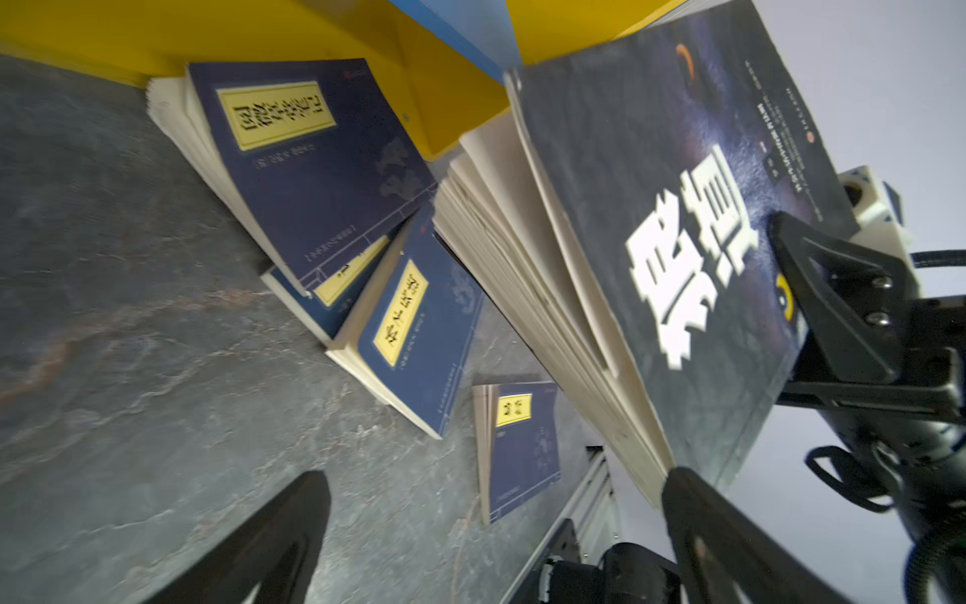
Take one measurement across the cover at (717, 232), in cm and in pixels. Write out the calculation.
Actual size ~ 14.6 cm
Edges: (628, 37), (785, 379)
Size in pixels = sqrt((785 - 628)**2 + (379 - 37)**2) = 376 px
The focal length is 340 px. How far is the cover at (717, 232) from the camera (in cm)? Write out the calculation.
Depth = focal length * actual size / size in pixels = 340 * 14.6 / 376 = 13.2 cm
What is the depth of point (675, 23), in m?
0.146
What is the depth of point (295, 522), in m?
0.080
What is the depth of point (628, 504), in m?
0.661
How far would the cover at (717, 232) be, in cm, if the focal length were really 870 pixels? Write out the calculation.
Depth = focal length * actual size / size in pixels = 870 * 14.6 / 376 = 33.8 cm
